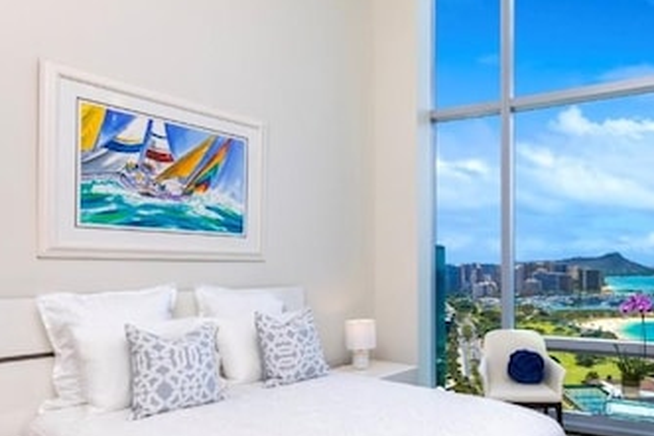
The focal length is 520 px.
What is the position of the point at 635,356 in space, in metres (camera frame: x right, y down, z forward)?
(2.18, 0.97, 3.27)

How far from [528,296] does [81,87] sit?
10.5ft

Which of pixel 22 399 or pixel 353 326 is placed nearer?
pixel 22 399

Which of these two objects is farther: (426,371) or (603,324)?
(426,371)

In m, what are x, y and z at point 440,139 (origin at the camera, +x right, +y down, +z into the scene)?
(1.01, -0.66, 4.45)

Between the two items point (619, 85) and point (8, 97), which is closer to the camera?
point (8, 97)

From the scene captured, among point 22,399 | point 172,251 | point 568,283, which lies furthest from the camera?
point 568,283

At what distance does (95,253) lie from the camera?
2.81m

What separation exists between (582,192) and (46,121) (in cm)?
334

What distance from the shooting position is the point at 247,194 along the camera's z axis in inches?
137

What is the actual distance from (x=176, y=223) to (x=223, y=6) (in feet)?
4.59

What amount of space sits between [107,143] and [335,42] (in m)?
2.02

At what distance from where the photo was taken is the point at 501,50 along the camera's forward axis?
412 centimetres

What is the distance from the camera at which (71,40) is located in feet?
9.39

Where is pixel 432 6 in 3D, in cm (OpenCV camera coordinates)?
(94, -177, 453)

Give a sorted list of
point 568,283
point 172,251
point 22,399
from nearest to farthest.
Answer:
point 22,399, point 172,251, point 568,283

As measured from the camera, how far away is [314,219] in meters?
3.91

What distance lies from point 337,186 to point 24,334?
7.49ft

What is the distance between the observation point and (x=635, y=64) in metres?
3.52

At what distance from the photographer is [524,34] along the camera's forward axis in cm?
406

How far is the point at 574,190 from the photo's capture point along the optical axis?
370 centimetres

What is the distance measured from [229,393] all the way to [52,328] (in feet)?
2.74

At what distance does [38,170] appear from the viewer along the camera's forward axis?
2.69 meters
